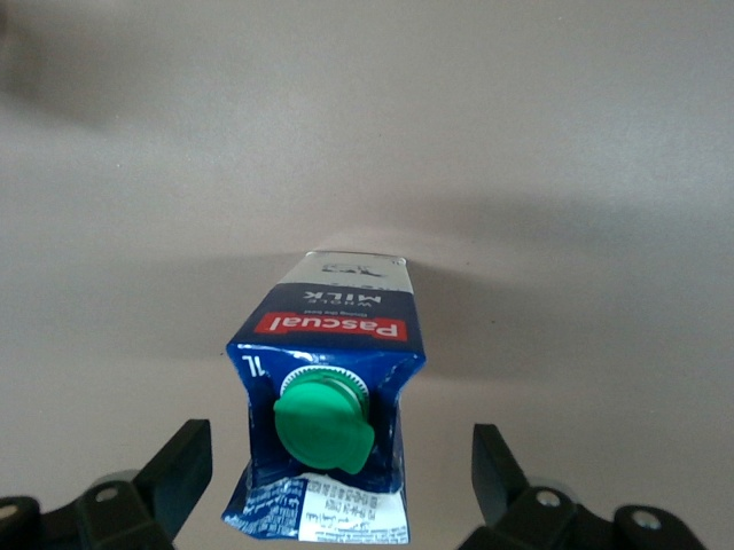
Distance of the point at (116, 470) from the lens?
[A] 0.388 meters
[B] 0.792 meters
[A] 0.388 meters
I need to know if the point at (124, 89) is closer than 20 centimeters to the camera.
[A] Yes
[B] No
[B] No
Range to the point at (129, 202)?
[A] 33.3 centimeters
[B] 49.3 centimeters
[A] 33.3 centimeters
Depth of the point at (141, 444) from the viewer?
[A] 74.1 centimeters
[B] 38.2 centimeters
[B] 38.2 centimeters
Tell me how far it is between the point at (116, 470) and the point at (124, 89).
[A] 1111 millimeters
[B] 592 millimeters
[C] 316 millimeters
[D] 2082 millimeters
[C] 316 millimeters
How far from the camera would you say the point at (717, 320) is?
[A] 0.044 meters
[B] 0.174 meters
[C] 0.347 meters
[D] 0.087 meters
[C] 0.347 meters
